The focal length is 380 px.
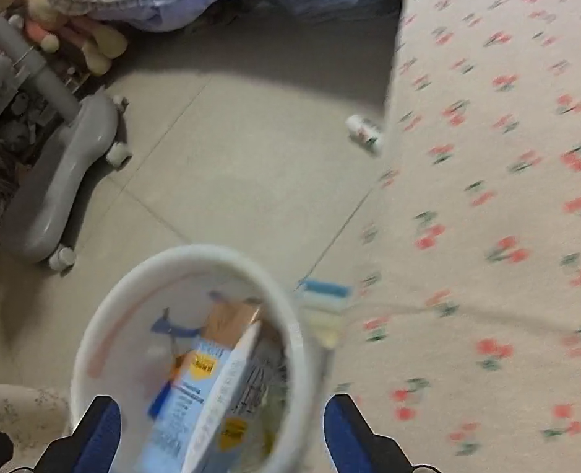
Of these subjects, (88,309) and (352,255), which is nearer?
(352,255)

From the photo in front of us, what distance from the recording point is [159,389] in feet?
0.998

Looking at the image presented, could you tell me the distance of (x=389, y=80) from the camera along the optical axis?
67.2 cm

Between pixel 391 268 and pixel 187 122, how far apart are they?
2.742ft

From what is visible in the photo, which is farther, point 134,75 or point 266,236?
point 134,75

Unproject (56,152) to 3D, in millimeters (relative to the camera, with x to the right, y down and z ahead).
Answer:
(-691, -287, 990)

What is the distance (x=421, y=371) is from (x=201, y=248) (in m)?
0.156

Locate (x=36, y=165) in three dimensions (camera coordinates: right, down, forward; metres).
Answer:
(-0.818, -0.271, 1.049)

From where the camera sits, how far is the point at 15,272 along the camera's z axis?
3.401 ft

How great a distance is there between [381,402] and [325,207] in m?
0.471

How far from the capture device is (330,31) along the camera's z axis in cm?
82.2

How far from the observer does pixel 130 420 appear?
0.860ft

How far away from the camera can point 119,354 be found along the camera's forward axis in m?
0.272

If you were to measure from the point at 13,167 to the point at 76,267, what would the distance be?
0.789 metres

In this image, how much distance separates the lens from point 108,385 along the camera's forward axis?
0.258 meters

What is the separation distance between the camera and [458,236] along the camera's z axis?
168 mm

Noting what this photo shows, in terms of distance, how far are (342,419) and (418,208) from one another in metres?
0.121

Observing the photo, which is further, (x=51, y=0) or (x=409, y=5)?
(x=51, y=0)

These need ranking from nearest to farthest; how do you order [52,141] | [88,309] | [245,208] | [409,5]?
[409,5] < [245,208] < [88,309] < [52,141]

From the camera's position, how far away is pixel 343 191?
605 millimetres

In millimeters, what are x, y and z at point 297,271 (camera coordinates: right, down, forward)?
(11, 52, 574)

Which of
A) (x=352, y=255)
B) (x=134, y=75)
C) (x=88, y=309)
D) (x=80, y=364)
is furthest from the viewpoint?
(x=134, y=75)

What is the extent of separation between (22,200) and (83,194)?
23.2 centimetres
